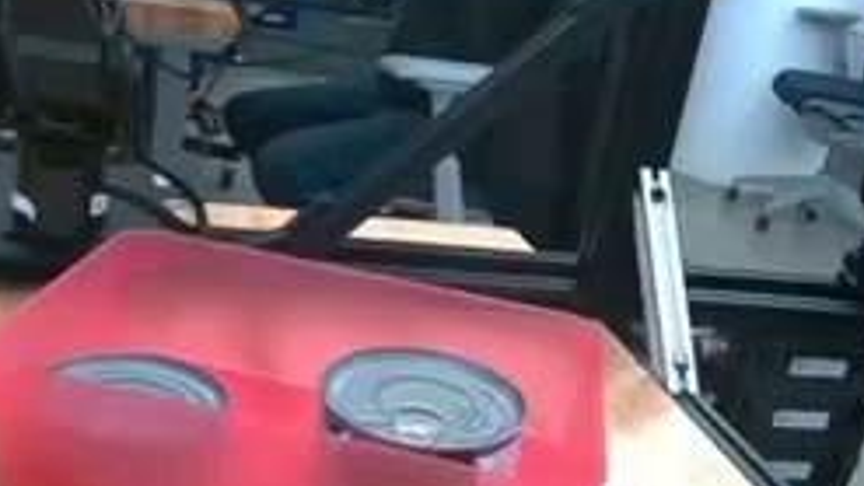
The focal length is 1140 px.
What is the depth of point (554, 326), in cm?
56.1
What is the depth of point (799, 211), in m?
3.818
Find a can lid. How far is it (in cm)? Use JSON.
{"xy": [411, 396], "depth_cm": 46.4}
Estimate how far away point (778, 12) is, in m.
3.755
